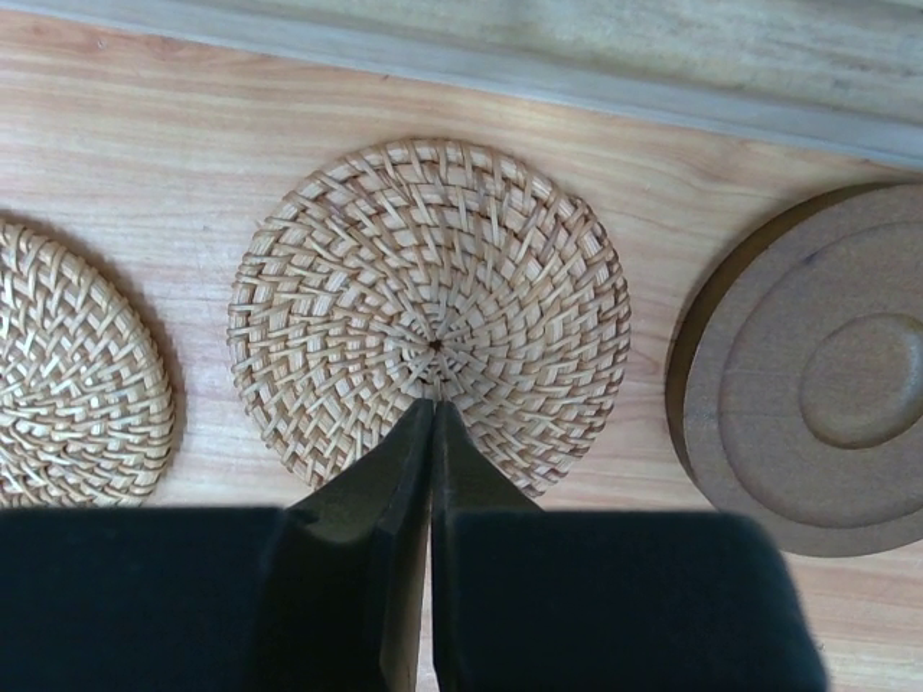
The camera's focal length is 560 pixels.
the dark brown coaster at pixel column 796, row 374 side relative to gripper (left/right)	right
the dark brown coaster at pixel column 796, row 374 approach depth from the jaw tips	1.1 centimeters
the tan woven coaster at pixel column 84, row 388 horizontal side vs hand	left
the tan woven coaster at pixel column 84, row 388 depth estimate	14.6 centimeters
